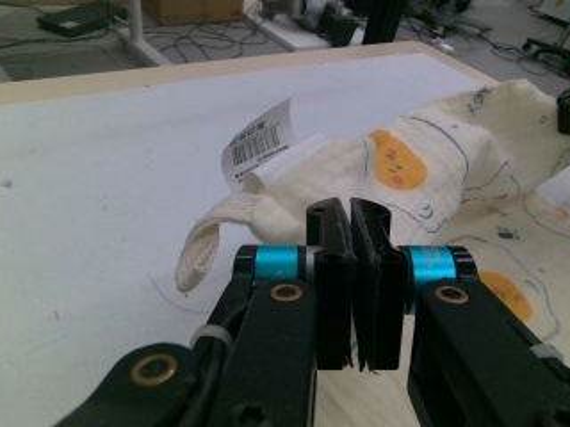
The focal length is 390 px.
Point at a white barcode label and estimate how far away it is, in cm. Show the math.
Position in the image: (259, 141)
Opposite edges: (223, 174), (290, 117)
Size in the image = sqrt((290 - 223)**2 + (174 - 117)**2) = 88 px
True size ~ 4.2 cm
Distance = focal length * true size / size in the image = 390 * 4.2 / 88 = 18.6 cm
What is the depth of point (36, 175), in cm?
23.5
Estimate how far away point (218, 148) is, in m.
0.29
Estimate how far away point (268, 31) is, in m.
2.27
